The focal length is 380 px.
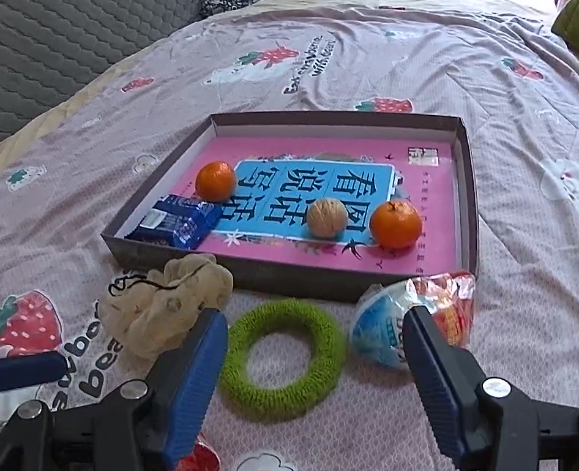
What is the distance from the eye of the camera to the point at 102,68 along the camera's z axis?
0.877m

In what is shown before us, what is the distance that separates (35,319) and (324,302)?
25.5cm

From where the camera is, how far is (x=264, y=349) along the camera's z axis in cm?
23.0

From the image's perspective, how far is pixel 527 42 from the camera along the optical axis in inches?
21.75

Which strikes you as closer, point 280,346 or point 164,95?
point 280,346

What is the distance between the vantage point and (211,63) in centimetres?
66.5

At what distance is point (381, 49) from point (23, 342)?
0.669 meters

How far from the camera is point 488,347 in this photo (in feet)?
0.669

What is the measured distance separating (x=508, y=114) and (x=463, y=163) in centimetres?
16.5

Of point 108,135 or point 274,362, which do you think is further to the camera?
point 108,135

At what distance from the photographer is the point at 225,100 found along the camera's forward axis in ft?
1.755

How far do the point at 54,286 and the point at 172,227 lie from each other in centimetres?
14.0

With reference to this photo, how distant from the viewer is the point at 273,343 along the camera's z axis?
0.232m

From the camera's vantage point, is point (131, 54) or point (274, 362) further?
point (131, 54)

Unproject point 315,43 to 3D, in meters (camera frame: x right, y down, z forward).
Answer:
(0.046, -0.374, 0.666)

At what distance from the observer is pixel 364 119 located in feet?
1.298

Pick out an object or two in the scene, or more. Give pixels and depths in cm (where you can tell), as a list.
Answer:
- green ring (284, 359)
- shallow box (469, 182): 28.4 cm
- blue snack packet (178, 222): 30.9 cm
- walnut (327, 218): 28.1 cm
- bedspread (536, 133): 36.1 cm

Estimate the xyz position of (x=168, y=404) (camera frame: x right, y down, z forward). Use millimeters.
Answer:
(-28, 39, 78)
